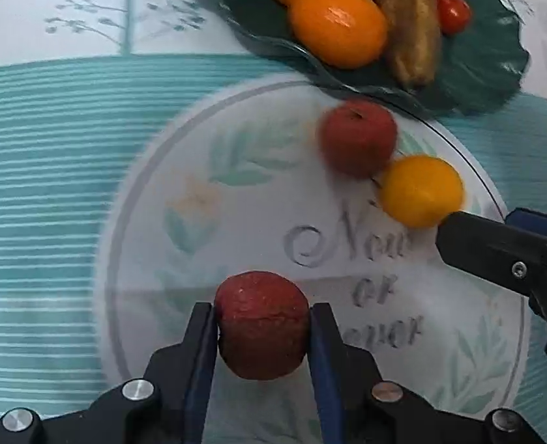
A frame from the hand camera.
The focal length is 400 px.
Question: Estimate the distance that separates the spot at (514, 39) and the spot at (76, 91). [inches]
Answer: 10.8

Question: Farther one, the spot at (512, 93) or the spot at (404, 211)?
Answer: spot at (512, 93)

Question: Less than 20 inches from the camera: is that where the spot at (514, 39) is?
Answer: yes

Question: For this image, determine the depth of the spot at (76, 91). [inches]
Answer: 6.2

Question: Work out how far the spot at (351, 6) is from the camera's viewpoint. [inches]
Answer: 6.2

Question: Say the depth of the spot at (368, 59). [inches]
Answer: 6.6

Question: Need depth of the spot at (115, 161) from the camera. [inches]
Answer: 6.0

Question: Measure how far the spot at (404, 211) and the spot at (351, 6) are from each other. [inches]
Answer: 3.6

